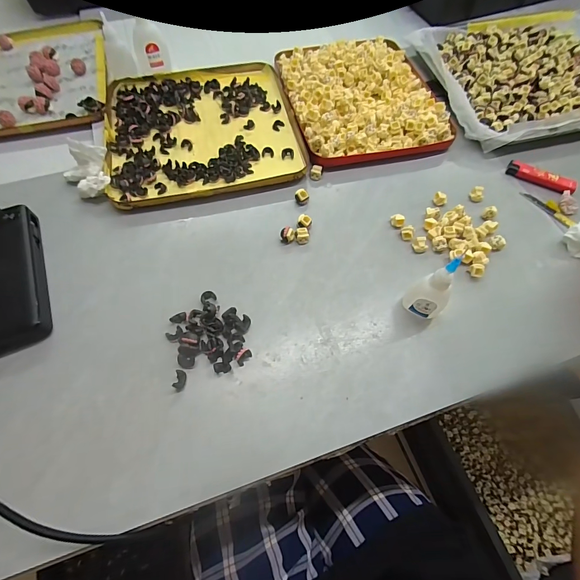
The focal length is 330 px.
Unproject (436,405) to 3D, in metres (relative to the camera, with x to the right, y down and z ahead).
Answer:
(0.132, 0.104, 0.301)

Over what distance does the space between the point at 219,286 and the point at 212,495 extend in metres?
0.19

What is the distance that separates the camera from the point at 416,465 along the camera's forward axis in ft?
3.06

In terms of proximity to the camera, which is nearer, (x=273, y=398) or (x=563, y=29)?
(x=273, y=398)

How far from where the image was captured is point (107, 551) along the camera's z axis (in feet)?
2.64

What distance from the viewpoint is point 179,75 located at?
0.49 m

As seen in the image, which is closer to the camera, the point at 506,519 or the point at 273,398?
the point at 273,398

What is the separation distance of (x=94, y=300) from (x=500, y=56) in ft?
2.18

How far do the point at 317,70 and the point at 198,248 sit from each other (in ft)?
1.04

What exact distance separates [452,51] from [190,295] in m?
0.54

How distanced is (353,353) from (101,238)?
0.30 metres

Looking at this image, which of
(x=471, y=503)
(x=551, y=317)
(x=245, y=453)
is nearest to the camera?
(x=245, y=453)

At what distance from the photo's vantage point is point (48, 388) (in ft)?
0.98

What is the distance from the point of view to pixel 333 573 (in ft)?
1.17

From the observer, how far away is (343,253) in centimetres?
37.0

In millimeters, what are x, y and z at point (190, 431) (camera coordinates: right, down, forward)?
(-85, 121, 285)

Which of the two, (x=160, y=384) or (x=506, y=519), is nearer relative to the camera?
(x=160, y=384)

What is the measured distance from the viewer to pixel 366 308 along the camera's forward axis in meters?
0.34

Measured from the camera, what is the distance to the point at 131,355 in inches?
12.40

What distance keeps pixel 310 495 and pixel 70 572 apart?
0.78 m

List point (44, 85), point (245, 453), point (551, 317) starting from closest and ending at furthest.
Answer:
point (245, 453) → point (551, 317) → point (44, 85)

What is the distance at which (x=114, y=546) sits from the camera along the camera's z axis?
80.6 centimetres

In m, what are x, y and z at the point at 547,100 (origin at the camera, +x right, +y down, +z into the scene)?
(0.362, -0.267, 0.471)
